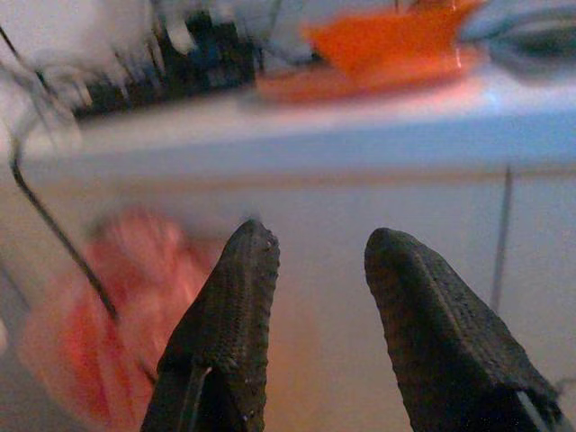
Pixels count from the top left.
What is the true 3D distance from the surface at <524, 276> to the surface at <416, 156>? 14.0 centimetres
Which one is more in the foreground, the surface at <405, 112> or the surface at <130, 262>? the surface at <405, 112>
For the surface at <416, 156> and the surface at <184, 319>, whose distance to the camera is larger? the surface at <416, 156>
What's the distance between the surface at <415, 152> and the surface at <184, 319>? 21.7 centimetres
